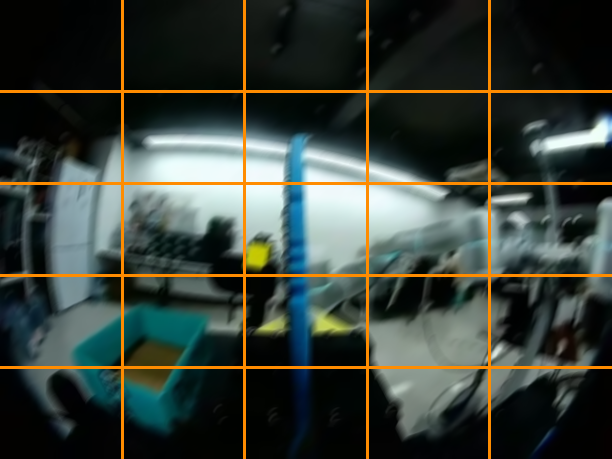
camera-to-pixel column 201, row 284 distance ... 2.77 metres
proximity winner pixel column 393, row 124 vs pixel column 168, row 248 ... pixel column 168, row 248
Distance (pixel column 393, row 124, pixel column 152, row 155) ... 4.11 metres
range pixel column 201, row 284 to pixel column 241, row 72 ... 3.12 metres
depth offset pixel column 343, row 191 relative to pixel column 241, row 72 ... 1.46 metres
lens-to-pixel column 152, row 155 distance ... 2.52 metres
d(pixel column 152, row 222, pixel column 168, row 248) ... 0.73 metres
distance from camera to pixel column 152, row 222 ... 2.51 metres
